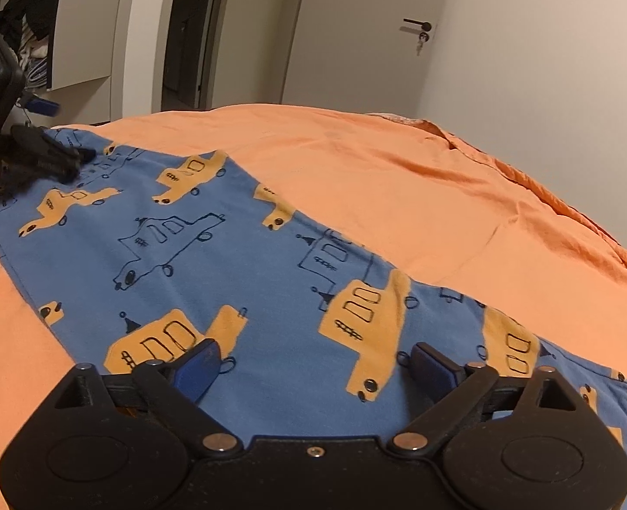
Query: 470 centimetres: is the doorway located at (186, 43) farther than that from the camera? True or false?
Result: False
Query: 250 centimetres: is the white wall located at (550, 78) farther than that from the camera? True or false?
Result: False
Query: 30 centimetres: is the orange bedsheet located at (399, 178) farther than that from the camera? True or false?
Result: True
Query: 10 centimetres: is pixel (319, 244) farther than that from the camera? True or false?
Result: True
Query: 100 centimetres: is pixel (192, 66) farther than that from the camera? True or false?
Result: True
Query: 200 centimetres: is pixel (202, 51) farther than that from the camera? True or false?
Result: True
